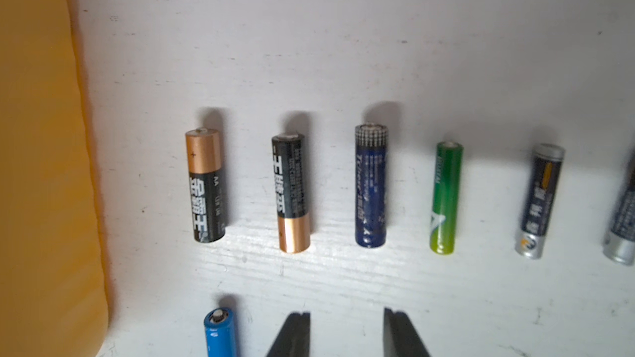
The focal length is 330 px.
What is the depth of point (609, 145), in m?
0.125
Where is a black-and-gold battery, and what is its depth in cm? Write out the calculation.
Position in the image: (204, 140)
Opposite edges: (202, 127), (209, 242)
Size in pixels = sqrt((209 - 202)^2 + (242 - 127)^2) = 115 px
Physical size: about 4.8 cm
Distance from the camera = focal length * physical size / size in pixels = 330 * 4.8 / 115 = 13.8 cm
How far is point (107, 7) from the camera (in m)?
0.150
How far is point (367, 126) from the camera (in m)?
0.133
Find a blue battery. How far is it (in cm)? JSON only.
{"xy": [218, 322], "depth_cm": 16.4}
